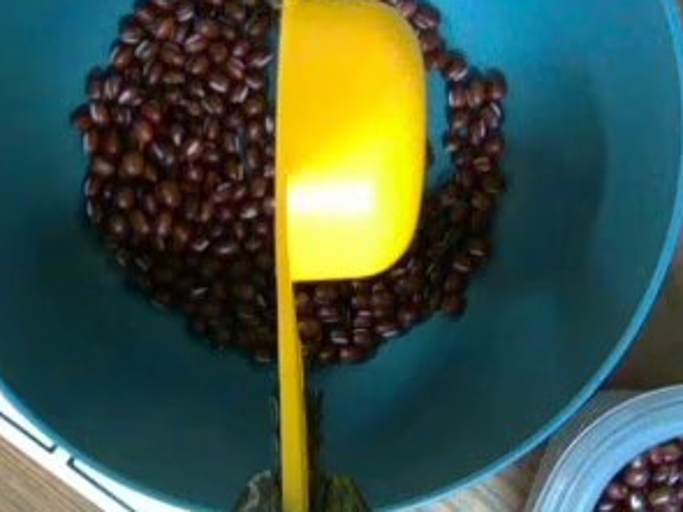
Depth to point (72, 494), please. Measure in centimeters. Answer: 27.4 cm.
Which object lies further away from the lens, point (600, 346) or point (153, 103)? Answer: Point (153, 103).
What's the camera's distance to point (582, 337)? Measure in centimeters. Answer: 17.7 cm.
